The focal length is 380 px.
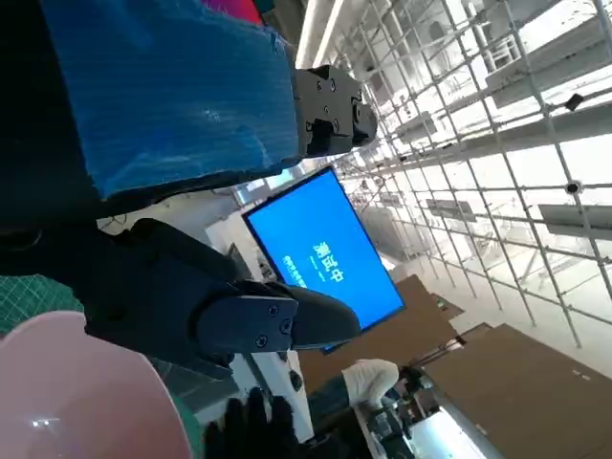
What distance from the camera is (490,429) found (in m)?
2.290

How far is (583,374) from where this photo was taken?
2.336 m

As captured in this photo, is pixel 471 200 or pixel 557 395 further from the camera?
pixel 471 200

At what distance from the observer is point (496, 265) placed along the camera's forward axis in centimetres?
420.3

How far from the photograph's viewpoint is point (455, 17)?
3.128 metres

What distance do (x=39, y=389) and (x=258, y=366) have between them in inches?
36.45

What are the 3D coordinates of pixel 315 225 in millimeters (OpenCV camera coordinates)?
(36, -23, 1303)

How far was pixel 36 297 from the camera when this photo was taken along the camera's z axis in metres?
0.351

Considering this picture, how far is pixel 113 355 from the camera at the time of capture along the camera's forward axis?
0.911 ft

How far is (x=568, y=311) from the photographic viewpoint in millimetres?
3245

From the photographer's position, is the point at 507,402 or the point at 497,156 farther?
the point at 497,156

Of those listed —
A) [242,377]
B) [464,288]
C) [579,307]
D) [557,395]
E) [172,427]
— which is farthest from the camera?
[464,288]

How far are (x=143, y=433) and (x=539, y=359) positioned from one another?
10.007ft

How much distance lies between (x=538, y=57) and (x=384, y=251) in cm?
384.8

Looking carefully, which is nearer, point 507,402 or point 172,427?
point 172,427

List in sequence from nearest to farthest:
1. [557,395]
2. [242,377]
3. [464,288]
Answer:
[242,377] < [557,395] < [464,288]

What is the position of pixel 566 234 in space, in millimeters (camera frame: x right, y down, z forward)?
(2080, 22, 2951)

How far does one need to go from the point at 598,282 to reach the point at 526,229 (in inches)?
29.26

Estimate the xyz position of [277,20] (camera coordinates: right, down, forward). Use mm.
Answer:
(-394, -3089, 5443)

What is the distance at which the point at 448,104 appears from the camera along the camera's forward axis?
373.5 cm

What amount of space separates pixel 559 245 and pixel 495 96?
140.1cm

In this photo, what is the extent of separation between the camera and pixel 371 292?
4.459 feet

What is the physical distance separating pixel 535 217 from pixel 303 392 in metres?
2.929
